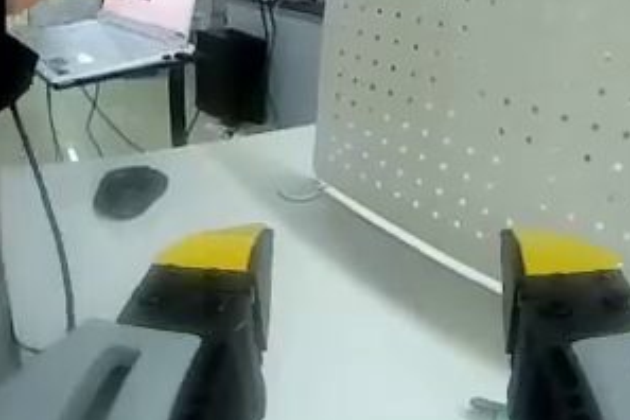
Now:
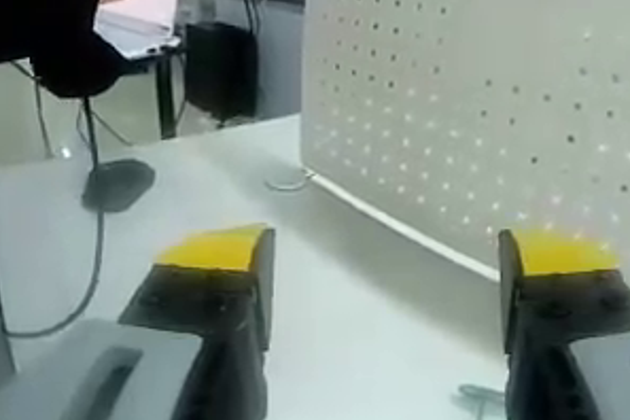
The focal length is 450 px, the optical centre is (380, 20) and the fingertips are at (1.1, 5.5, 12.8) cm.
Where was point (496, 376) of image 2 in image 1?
[503, 385]
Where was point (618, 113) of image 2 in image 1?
out of view
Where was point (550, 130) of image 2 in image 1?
[567, 149]
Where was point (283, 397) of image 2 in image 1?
[286, 404]
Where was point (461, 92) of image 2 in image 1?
[479, 109]
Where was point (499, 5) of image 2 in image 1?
[516, 23]
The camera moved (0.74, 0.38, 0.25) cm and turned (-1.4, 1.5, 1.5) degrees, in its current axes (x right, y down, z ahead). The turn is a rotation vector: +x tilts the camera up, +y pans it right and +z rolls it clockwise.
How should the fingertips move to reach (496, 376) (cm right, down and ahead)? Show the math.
Match in image 1: (503, 385)
Lens distortion: too large to triangulate
Estimated depth ~ 23.2 cm
Right of the camera ~ 8.1 cm
Down from the camera ~ 24.7 cm
Offset = (right, down, depth) - fingertips = (8.1, 24.7, 23.2) - (1.1, 5.5, 12.8) = (7.0, 19.2, 10.4) cm
Between the fingers? no
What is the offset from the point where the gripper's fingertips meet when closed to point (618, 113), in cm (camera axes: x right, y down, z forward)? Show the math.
Match in image 1: out of view, so can't triangulate
Estimated depth ~ 27.7 cm
Right of the camera ~ 16.6 cm
Down from the camera ~ 6.5 cm
Offset = (right, down, depth) - fingertips = (16.6, 6.5, 27.7) - (1.1, 5.5, 12.8) = (15.5, 1.0, 14.9) cm
Between the fingers? no
